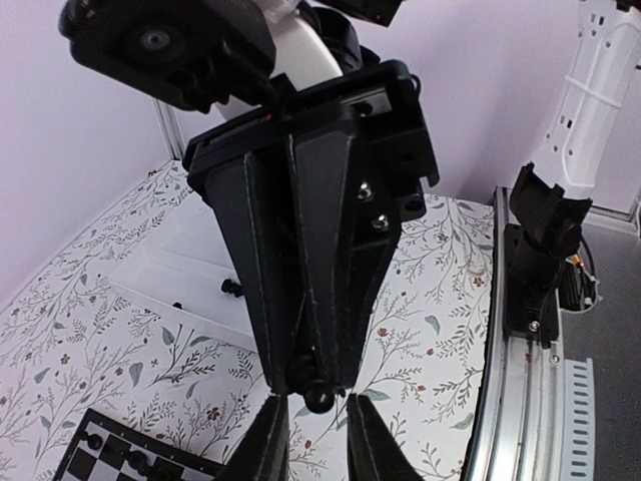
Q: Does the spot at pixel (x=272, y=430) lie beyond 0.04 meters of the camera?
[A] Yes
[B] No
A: A
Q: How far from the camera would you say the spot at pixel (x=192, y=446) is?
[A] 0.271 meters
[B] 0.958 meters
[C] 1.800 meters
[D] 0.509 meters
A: A
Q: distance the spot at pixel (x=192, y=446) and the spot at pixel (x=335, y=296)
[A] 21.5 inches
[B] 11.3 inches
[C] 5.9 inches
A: B
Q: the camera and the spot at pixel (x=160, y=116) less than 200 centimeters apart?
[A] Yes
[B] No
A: A
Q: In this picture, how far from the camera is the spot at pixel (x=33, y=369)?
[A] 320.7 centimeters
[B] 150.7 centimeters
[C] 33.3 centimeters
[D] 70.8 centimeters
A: C
